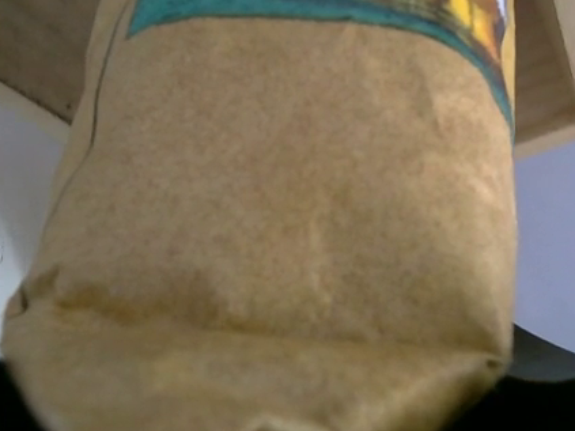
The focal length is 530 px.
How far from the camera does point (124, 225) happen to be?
0.236ft

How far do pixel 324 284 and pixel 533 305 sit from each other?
0.518m

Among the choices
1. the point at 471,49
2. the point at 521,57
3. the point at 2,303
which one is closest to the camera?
the point at 471,49

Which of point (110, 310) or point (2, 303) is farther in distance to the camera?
point (2, 303)

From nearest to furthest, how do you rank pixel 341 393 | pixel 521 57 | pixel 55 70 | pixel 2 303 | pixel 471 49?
pixel 341 393 → pixel 471 49 → pixel 55 70 → pixel 521 57 → pixel 2 303

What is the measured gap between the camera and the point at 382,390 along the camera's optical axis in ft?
0.199

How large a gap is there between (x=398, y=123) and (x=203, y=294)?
0.117 feet

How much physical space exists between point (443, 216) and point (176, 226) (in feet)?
0.118

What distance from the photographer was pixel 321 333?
6.5cm

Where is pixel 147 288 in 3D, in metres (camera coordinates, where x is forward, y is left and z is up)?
(0.068, 0.017, -0.009)

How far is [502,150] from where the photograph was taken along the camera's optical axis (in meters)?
0.083

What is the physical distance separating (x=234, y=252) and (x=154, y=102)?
2.6 centimetres

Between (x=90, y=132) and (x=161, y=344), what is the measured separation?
3.7 cm

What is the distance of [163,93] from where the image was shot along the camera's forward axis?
7.7cm

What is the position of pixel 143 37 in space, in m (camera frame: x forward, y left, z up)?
(0.082, 0.022, 0.028)

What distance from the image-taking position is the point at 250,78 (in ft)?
0.248

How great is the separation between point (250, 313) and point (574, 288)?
0.520 m

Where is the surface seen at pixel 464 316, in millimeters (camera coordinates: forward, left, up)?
(69, -23, -13)

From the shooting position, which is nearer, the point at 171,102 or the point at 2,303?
the point at 171,102

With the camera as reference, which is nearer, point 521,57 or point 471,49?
point 471,49

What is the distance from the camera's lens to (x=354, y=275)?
6.8 cm

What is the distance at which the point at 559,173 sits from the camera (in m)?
0.471

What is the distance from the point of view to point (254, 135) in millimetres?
74
